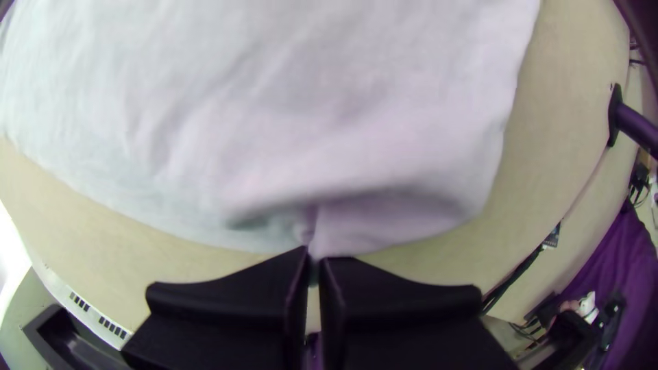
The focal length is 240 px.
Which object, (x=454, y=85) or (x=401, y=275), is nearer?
(x=454, y=85)

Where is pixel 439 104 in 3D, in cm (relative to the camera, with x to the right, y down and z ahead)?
(4.5, -3.0, 7.1)

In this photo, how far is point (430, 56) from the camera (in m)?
0.065

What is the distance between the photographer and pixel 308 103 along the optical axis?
7.4cm

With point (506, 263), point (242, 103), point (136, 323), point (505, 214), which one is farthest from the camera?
point (136, 323)

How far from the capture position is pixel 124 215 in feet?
0.355

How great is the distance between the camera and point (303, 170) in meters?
0.077

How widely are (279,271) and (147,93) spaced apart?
3.34 inches

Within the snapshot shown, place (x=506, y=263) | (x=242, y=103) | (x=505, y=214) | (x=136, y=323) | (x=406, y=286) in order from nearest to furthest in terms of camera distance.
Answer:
(x=406, y=286) < (x=242, y=103) < (x=505, y=214) < (x=506, y=263) < (x=136, y=323)

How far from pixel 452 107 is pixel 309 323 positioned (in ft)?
0.551

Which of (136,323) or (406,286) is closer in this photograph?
(406,286)

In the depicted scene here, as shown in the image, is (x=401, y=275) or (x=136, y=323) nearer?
(x=401, y=275)

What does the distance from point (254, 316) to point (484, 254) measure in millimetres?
158

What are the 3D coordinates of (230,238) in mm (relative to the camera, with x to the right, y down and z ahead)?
(-41, 25, 112)

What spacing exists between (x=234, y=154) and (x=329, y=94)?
0.127 feet

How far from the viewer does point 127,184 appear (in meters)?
0.093

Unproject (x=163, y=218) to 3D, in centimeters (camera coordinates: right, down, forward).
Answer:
(-7.8, 1.5, 10.6)

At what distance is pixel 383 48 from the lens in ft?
0.214

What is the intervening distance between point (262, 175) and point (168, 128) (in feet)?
0.141

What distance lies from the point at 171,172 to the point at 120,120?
1.48 inches

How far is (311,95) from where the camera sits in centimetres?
7.3

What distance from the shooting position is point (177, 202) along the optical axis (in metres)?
0.095

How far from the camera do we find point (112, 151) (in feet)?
0.275
